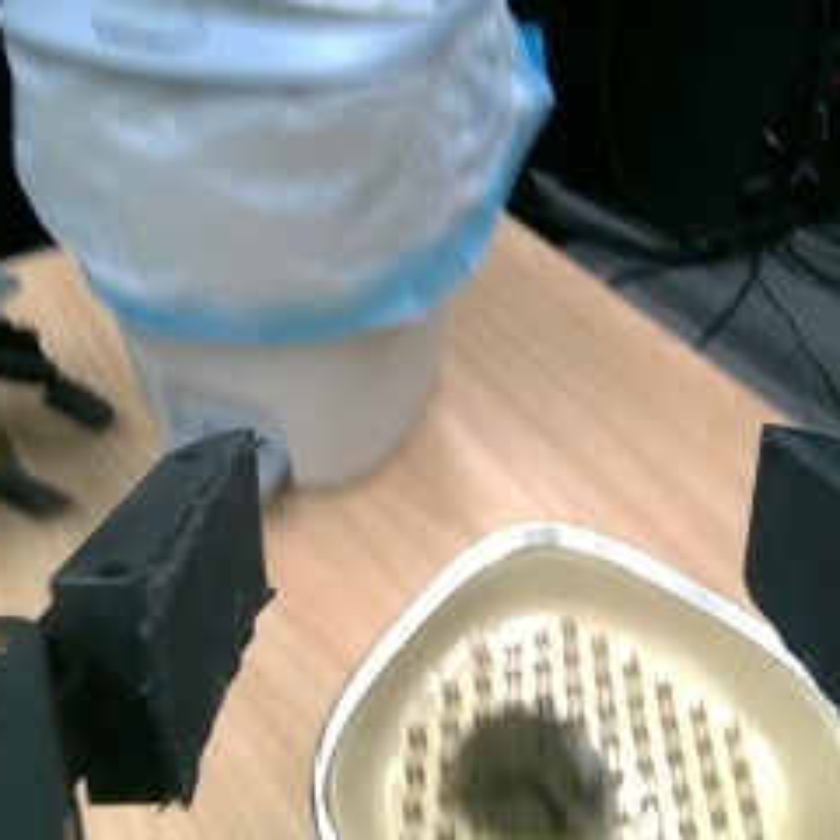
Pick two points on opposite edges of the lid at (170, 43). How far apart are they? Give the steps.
True span ≈ 15.8 cm
Edges: (19, 43), (442, 43)
Span in pixels = 442 - 19 = 423 px
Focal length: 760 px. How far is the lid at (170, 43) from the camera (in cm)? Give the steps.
Depth = focal length · true span / span in pixels = 760 · 15.8 / 423 = 28.4 cm
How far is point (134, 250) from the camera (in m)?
0.325
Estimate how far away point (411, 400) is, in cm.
45.2
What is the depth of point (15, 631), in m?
0.065
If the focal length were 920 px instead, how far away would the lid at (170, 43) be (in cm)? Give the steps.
Depth = focal length · true span / span in pixels = 920 · 15.8 / 423 = 34.4 cm
